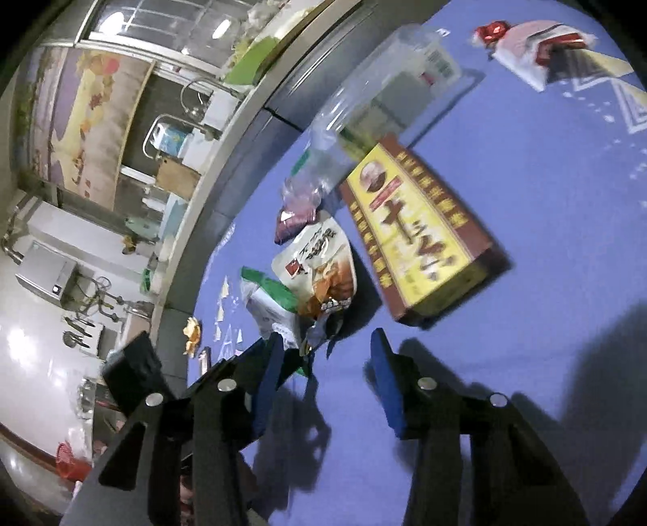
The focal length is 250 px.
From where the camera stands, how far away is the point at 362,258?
0.188 metres

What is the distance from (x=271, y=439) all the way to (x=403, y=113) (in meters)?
0.314

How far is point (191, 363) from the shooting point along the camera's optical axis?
1.940 ft

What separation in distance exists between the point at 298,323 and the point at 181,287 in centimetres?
108.6

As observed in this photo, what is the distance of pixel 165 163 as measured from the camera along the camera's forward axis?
1.010 metres

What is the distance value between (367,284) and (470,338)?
8.5 cm

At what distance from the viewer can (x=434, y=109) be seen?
161mm

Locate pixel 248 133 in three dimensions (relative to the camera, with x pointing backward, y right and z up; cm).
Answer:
(-56.0, -21.2, 38.6)

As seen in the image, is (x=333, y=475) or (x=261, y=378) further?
(x=333, y=475)

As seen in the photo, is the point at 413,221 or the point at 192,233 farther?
the point at 192,233

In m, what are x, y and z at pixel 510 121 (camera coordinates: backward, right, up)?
(-0.103, 0.117, 0.100)

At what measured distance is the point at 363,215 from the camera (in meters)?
0.151

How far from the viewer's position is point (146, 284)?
1.385 m

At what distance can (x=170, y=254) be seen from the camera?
0.999m

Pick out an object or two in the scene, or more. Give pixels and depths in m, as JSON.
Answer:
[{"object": "small orange scrap", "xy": [192, 330], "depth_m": 0.569}, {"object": "orange snack bag", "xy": [324, 267], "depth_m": 0.189}]

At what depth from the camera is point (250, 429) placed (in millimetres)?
62

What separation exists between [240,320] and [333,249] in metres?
0.228

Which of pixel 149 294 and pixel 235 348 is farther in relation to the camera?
pixel 149 294
